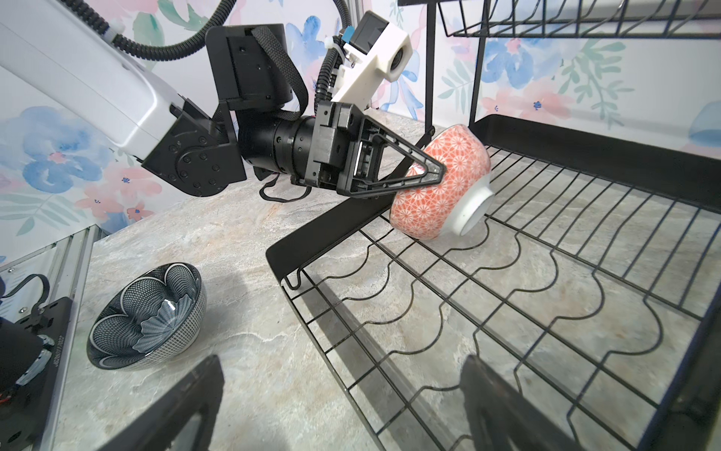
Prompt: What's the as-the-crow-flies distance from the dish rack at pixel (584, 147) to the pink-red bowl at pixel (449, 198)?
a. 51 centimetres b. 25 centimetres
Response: b. 25 centimetres

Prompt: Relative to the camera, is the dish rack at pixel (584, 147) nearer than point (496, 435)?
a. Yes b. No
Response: b. No

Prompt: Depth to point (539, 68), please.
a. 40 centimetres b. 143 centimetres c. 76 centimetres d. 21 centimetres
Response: a. 40 centimetres

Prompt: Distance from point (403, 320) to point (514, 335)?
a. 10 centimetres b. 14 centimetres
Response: a. 10 centimetres

